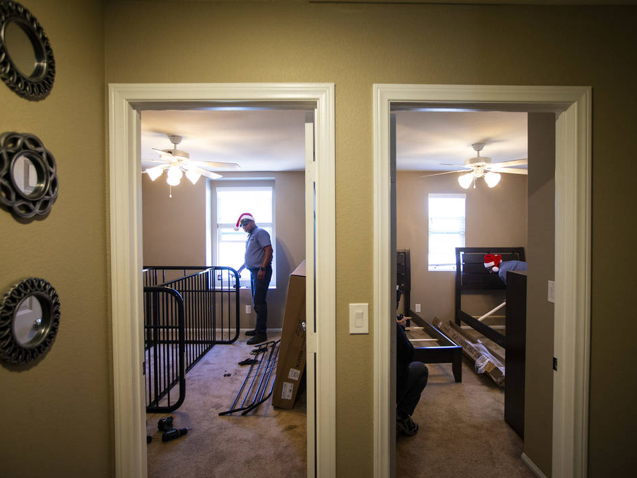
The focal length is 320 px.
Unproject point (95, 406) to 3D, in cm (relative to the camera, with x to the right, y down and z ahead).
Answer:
(-88, 66, 129)

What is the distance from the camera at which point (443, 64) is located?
1.31 metres

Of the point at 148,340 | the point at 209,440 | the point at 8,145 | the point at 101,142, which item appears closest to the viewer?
the point at 8,145

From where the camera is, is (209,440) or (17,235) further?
(209,440)

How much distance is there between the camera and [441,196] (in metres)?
5.46

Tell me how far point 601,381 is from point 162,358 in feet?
13.4

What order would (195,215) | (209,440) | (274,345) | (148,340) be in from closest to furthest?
(209,440), (148,340), (274,345), (195,215)

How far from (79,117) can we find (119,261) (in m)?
0.56

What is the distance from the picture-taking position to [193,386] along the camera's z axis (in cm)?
331

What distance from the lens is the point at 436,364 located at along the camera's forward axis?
3.79 meters

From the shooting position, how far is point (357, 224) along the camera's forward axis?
1.33m

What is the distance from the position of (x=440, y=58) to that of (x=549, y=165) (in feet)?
3.62

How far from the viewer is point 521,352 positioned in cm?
228

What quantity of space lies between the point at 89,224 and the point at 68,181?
176 mm

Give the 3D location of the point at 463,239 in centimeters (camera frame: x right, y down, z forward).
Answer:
(251, 1, 547)

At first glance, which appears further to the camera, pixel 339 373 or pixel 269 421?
pixel 269 421

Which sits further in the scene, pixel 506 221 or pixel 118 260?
pixel 506 221

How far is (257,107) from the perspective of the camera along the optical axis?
1359 millimetres

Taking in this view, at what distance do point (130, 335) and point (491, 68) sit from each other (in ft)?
6.11

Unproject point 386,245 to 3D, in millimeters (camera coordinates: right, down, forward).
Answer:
(282, 28, 1311)

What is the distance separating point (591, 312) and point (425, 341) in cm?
247

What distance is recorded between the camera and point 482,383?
334 cm

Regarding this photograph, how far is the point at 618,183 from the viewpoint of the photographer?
132 cm
